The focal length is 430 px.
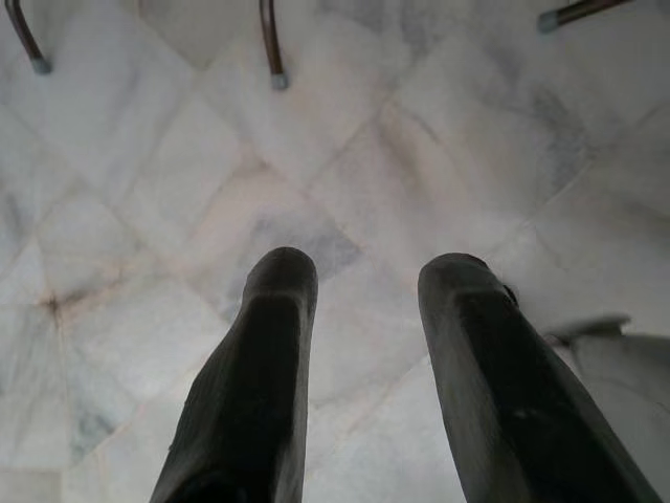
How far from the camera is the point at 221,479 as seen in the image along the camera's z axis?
0.283 feet

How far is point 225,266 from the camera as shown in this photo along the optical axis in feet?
2.277

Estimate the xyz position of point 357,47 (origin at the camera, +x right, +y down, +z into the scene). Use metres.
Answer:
(0.031, -0.306, 0.648)

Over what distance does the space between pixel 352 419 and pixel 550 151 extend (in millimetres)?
487

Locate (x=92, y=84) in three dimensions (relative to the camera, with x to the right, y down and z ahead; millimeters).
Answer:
(-432, -293, 757)

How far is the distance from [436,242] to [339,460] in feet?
1.201

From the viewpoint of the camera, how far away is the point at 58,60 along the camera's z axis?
78.0cm

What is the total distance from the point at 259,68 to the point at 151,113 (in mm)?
203

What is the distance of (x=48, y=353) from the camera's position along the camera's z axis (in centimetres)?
77.4

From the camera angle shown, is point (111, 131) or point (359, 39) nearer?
point (359, 39)

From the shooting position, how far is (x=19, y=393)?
2.593ft

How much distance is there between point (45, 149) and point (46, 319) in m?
0.307

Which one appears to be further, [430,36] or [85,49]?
[85,49]

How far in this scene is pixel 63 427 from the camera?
0.771 metres

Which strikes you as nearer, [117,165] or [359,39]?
[359,39]

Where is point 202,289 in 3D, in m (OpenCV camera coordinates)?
(-0.220, 0.064, 0.703)

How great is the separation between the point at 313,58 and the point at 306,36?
0.037 metres

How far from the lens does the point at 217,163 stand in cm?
69.3

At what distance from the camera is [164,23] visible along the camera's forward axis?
0.718 meters

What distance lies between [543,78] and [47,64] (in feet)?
2.753

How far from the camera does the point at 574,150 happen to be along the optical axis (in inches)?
23.30

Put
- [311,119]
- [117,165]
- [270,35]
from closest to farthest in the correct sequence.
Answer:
1. [270,35]
2. [311,119]
3. [117,165]

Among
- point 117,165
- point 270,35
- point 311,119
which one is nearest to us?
point 270,35
